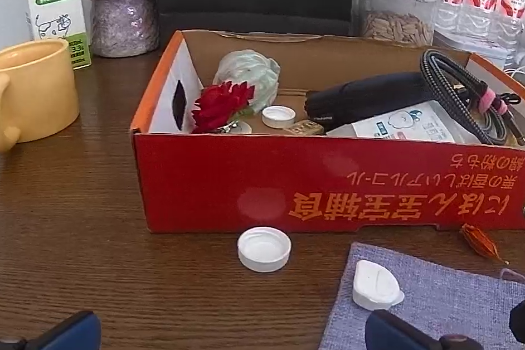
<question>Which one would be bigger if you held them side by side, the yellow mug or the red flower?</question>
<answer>yellow mug</answer>
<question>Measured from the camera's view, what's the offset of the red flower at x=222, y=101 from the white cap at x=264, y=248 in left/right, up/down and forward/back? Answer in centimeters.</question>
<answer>2.6 left; 10.6 up; 8.2 forward</answer>
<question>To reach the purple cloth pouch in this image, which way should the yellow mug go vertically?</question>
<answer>down</answer>
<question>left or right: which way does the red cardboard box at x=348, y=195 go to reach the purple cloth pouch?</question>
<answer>right</answer>
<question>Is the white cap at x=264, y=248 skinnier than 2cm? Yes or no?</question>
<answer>no</answer>
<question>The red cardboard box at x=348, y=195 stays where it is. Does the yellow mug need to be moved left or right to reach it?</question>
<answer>right</answer>
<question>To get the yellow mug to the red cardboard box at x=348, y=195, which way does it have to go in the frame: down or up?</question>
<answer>down</answer>
